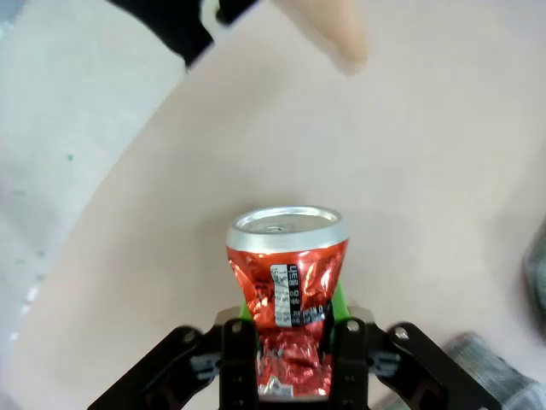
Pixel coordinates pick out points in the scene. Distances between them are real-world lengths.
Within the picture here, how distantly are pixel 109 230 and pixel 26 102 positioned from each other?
1293 millimetres

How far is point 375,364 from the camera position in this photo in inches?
3.90

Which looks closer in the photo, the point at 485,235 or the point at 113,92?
the point at 485,235

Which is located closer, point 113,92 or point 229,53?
point 229,53

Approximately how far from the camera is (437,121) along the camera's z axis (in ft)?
0.578

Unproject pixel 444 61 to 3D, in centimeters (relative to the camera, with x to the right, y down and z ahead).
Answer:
(11.2, -9.9, 16.8)

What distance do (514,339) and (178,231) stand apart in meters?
0.340

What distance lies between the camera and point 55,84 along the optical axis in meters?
0.937

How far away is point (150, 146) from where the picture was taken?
0.161 metres

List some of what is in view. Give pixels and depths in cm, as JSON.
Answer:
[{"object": "crushed red can", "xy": [288, 282], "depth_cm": 10.9}]

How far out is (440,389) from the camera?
7.4cm

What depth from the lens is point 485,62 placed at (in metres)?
0.170

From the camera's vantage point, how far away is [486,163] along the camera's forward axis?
0.187 m

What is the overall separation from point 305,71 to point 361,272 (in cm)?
12.8

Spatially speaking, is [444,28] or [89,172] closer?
[444,28]

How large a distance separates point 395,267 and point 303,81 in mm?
132

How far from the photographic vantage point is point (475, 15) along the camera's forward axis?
16.2 centimetres

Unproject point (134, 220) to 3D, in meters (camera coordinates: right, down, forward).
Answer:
(-0.083, 0.006, 0.169)
